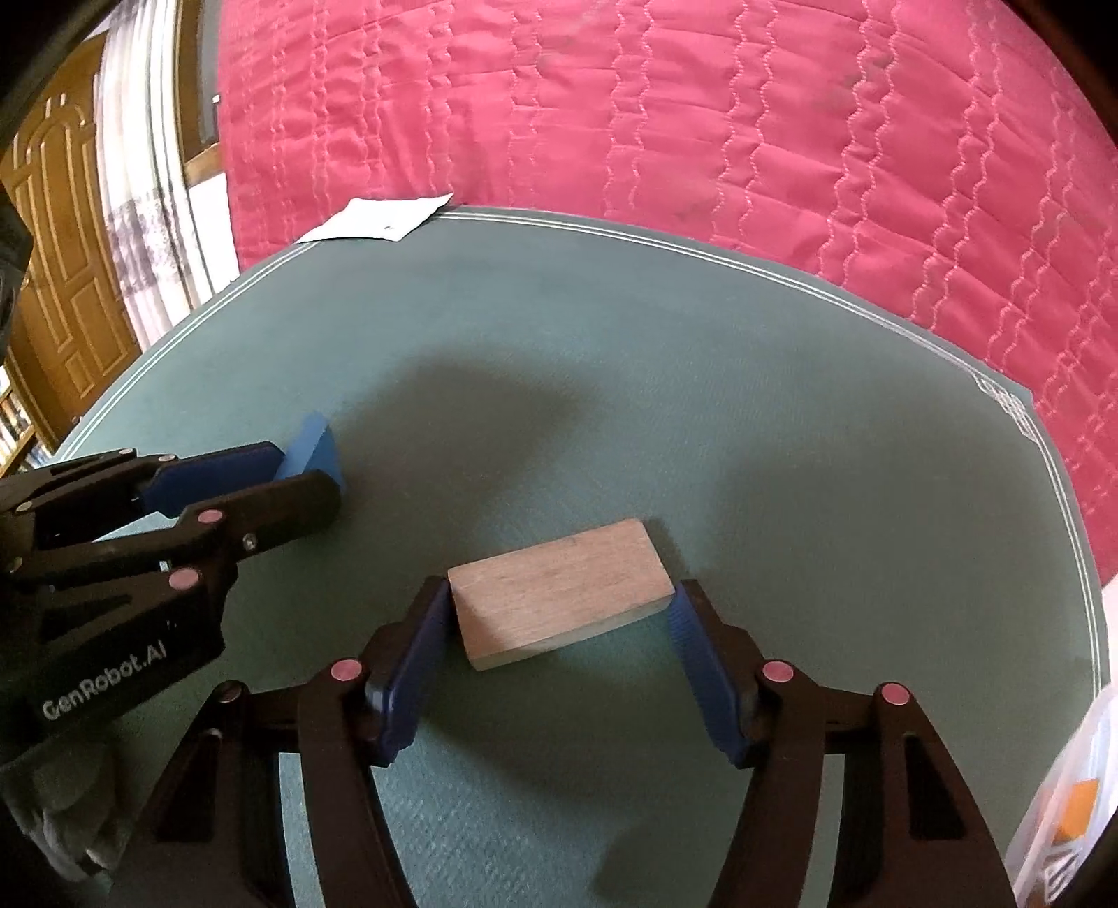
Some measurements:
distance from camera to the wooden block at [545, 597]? I'd estimate 4 in.
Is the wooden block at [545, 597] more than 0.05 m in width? No.
